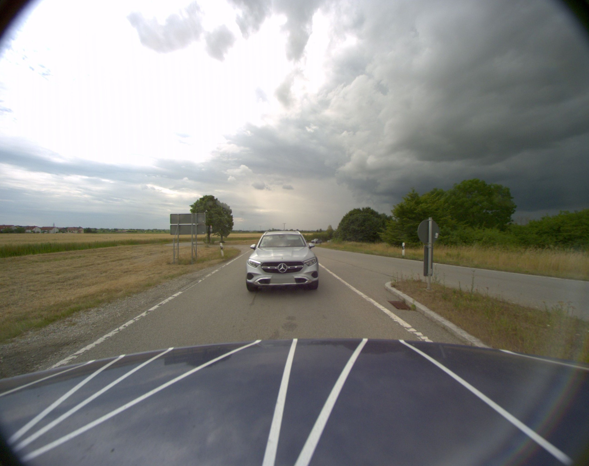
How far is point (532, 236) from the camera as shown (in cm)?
1620

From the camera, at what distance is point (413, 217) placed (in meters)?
21.6

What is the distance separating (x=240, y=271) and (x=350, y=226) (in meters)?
33.8

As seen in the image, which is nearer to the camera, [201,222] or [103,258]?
[201,222]

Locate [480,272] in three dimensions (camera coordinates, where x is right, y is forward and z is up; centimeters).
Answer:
(819, 915, -163)

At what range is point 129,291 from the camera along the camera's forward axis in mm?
6263

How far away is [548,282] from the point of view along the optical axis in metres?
7.20

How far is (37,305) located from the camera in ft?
17.6

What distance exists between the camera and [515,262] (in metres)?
10.7

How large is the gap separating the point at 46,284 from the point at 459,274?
1584 cm

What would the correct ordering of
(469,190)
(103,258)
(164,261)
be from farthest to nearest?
(469,190), (103,258), (164,261)

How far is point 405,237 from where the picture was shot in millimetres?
22274

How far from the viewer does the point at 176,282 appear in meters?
7.26

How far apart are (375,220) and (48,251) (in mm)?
43207

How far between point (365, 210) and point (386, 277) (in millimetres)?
43100

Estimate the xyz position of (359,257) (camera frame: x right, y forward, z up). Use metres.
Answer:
(4.66, 15.21, -1.60)

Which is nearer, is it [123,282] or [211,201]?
[123,282]

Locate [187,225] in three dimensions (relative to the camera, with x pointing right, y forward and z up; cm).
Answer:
(-638, 1222, 58)

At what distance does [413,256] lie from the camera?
15.3 metres

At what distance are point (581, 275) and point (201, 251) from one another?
23844 mm

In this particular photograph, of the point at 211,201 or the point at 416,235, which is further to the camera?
the point at 211,201

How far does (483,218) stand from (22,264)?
37754mm

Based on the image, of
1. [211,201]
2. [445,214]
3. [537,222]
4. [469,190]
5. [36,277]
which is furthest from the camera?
[211,201]
